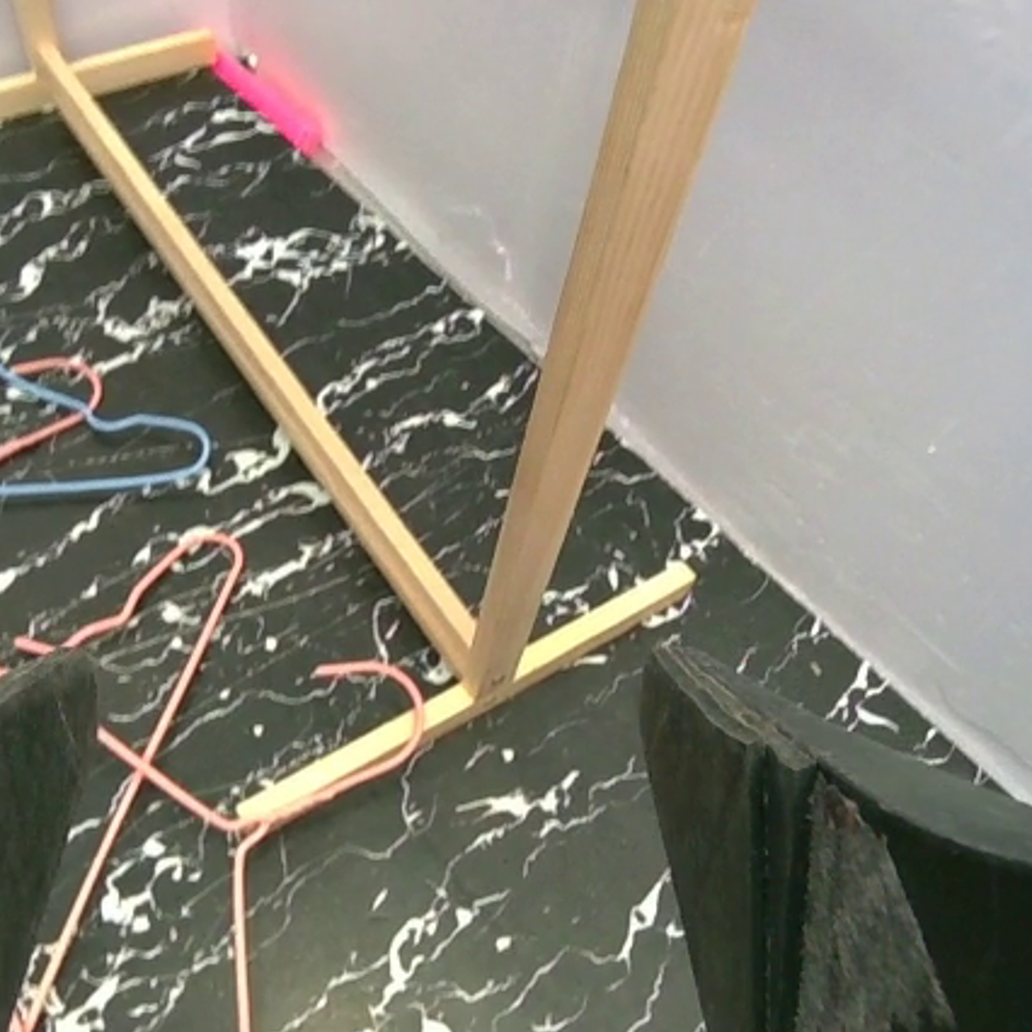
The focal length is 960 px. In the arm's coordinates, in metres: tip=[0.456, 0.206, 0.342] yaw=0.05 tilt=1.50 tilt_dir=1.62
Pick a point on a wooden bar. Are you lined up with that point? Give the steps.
Wooden bar: at (318, 444)
Spot straight below the gripper: (341, 1022)
Offset right in the image ≈ -0.023 m
Offset up in the image ≈ 0.284 m
Image right, in the arm's axes = (cos(yaw), sin(yaw)) = (cos(0.05), sin(0.05)) = (0.999, 0.050)
Image up, in the arm's axes = (-sin(yaw), cos(yaw)) = (-0.050, 0.999)
Move = offset right × image right + offset up × image up = -0.023 × (0.999, 0.050) + 0.284 × (-0.050, 0.999) = (-0.037, 0.283) m
Target = tip + move = (0.456, 0.206) + (-0.037, 0.283) = (0.419, 0.489) m
Length of the move = √((-0.037)² + 0.283²) = 0.285 m
Lined up (within 0.02 m)? 0.285 ≥ 0.02, so no
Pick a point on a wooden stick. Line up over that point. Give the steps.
Wooden stick: at (691, 8)
Spot straight below the gripper: (341, 1022)
Offset right in the image ≈ 0.061 m
Offset up in the image ≈ 0.127 m
Image right, in the arm's axes = (cos(yaw), sin(yaw)) = (cos(0.05), sin(0.05)) = (0.999, 0.050)
Image up, in the arm's axes = (-sin(yaw), cos(yaw)) = (-0.050, 0.999)
Move = offset right × image right + offset up × image up = 0.061 × (0.999, 0.050) + 0.127 × (-0.050, 0.999) = (0.055, 0.130) m
Target = tip + move = (0.456, 0.206) + (0.055, 0.130) = (0.511, 0.336) m
Length of the move = √(0.055² + 0.130²) = 0.141 m
Lined up already (within 0.02 m)? 0.141 ≥ 0.02, so no
